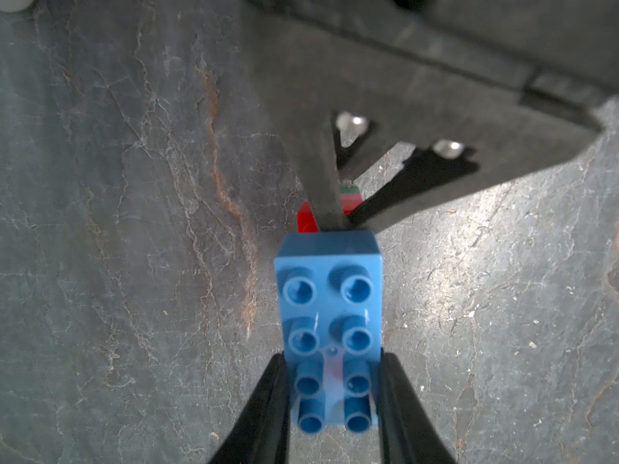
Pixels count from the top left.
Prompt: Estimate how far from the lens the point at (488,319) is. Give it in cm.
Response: approx. 18.2 cm

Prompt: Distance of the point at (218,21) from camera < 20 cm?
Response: yep

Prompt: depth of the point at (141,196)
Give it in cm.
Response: approx. 18.6 cm

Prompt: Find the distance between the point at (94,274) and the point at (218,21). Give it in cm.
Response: approx. 18.7 cm

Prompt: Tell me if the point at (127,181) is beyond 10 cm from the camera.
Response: yep

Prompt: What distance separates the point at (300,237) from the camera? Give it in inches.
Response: approx. 3.5 in

